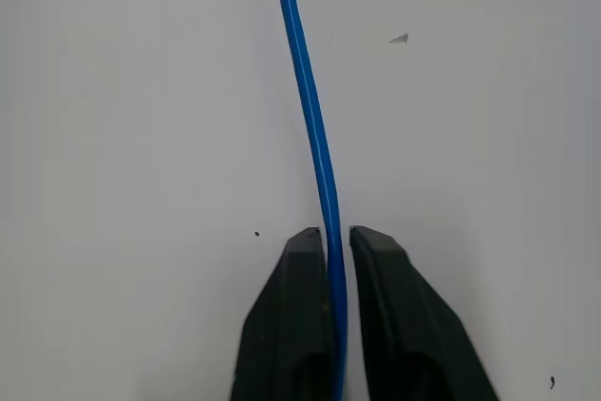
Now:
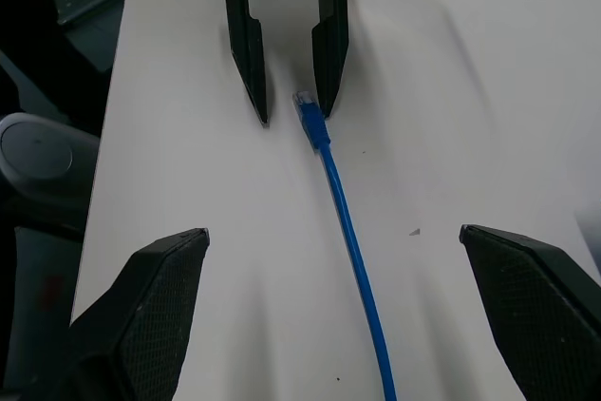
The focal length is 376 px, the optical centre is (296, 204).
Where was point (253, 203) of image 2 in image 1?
out of view
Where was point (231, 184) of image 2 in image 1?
out of view
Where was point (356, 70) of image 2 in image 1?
out of view
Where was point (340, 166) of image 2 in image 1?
out of view
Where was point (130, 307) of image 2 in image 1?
on the gripper
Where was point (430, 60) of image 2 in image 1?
out of view
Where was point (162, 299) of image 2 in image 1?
on the gripper
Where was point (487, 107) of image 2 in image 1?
out of view
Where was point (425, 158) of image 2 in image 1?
out of view
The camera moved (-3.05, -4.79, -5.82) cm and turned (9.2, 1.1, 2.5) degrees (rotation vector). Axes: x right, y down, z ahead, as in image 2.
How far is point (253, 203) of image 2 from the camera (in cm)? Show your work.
In image 1: out of view, so can't triangulate
Depth by eye ≈ 19.5 cm
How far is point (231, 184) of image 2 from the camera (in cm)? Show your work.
In image 1: out of view, so can't triangulate
Depth by eye ≈ 19.9 cm
